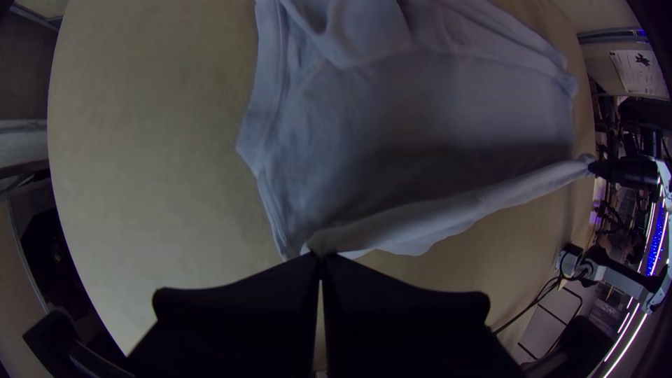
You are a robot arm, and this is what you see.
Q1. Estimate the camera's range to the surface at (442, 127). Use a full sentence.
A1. The distance between the lens and the surface at (442, 127) is 9 in.

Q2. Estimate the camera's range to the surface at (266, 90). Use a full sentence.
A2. The distance between the lens and the surface at (266, 90) is 7 in.

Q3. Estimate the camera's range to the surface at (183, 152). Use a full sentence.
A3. The distance between the lens and the surface at (183, 152) is 7 in.

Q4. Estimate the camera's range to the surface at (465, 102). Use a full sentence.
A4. The distance between the lens and the surface at (465, 102) is 9 in.

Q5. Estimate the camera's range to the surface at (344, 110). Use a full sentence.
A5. The distance between the lens and the surface at (344, 110) is 8 in.

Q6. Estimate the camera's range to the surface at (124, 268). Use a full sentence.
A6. The distance between the lens and the surface at (124, 268) is 7 in.

